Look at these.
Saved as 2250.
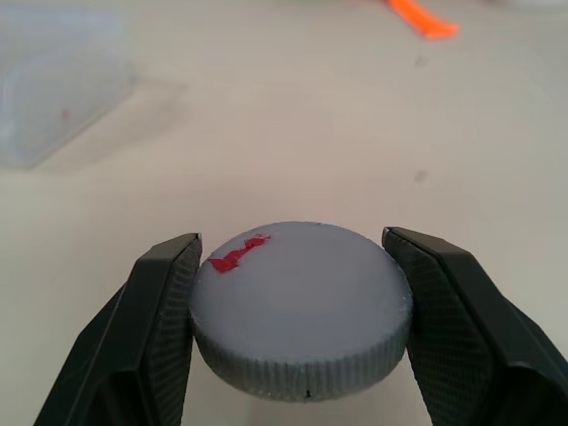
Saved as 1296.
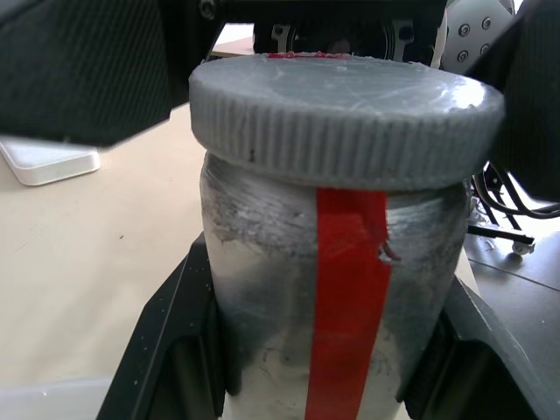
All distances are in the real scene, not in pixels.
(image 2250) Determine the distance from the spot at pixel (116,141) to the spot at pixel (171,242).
150 mm

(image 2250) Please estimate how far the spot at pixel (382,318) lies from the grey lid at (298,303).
16 mm

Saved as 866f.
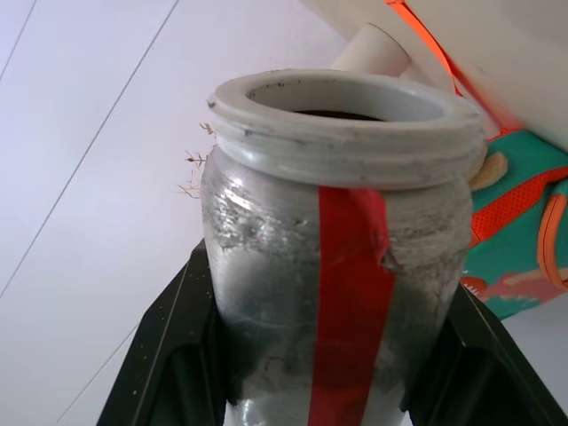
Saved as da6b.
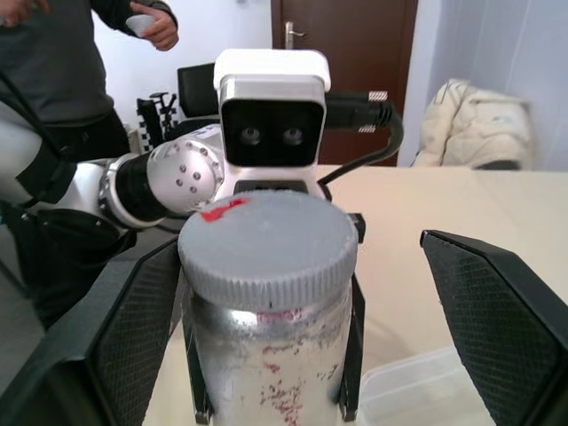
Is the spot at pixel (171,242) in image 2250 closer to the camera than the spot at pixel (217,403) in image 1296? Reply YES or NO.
NO

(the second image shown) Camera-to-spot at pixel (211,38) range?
83 mm

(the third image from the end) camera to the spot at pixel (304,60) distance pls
72 mm

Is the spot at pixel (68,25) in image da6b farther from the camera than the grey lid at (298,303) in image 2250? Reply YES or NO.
YES

